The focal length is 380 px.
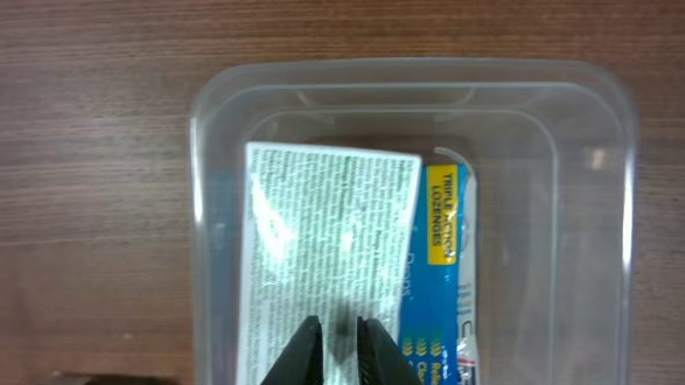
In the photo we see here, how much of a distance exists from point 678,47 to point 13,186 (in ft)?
1.26

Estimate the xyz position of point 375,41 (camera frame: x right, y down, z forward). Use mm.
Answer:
(18, -84, 209)

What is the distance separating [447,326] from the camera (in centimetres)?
13.1

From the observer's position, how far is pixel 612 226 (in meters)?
0.21

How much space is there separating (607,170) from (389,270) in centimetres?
16.8

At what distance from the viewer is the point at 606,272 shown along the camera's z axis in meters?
0.21

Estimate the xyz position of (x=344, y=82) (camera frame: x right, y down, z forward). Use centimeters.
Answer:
(0.1, -6.1, 21.0)

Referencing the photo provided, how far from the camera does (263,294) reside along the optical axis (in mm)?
113

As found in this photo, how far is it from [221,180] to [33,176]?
0.362 feet

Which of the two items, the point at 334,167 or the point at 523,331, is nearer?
the point at 334,167

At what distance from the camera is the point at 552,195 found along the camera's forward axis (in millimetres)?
210

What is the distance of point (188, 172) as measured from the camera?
0.711ft

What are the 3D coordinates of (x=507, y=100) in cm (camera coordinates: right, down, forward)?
(9.1, -5.1, 20.8)

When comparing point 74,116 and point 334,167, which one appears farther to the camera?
point 74,116

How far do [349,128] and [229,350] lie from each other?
5.76 inches

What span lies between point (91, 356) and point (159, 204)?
0.10 metres

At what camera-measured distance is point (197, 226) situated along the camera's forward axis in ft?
0.72

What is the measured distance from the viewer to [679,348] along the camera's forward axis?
0.696ft

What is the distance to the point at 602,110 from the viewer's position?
8.12 inches

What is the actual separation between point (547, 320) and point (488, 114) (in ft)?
0.40

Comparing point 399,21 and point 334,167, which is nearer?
point 334,167
